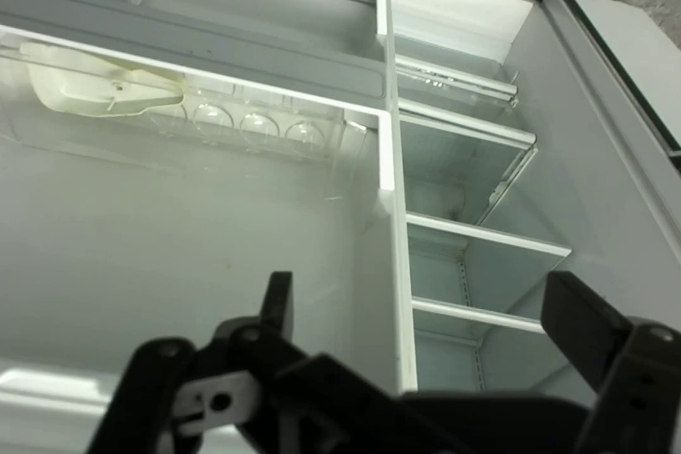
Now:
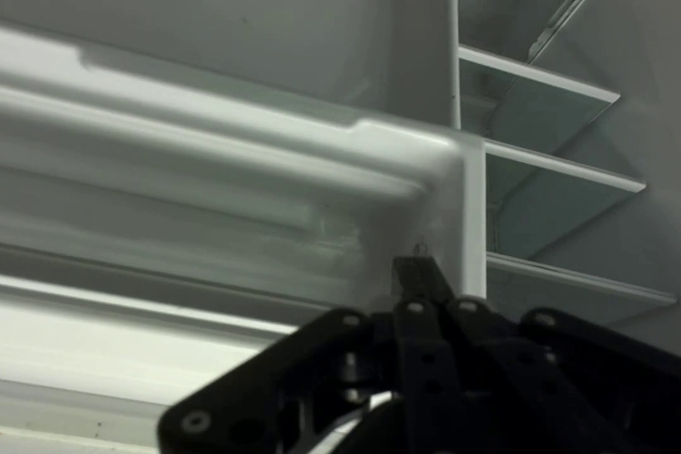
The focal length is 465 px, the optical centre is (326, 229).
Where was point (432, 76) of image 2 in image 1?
[383, 329]
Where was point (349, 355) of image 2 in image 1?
on the gripper
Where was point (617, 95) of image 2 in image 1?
[568, 250]
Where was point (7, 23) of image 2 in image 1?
[43, 368]
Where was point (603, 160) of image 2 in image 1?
hidden
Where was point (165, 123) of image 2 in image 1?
hidden
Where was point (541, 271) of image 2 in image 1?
hidden
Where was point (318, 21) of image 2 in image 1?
[291, 259]
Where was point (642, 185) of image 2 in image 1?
hidden
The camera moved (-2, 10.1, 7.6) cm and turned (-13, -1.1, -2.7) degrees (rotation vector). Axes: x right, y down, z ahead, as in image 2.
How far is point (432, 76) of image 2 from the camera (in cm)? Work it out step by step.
In image 1: (383, 329)
Lens distortion: small
With the camera's turn undone = (383, 329) rotated by (13, 1.1, 2.7) degrees = (388, 225)
Disparity in y = 225 - 76 = 149 px
Pixels from centre = 225 - 229 = -4 px
Depth = (focal length * move down - pixels from centre * move ahead) / disparity = (465 * 10.1 - (-4) * 7.6) / 149 = (4696.5 - (-30.4)) / 149 = 4726.9 / 149 = 31.7 cm
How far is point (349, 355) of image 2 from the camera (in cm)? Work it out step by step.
In image 1: it moves with the camera, so can't triangulate
Depth by eye ≈ 11.6 cm
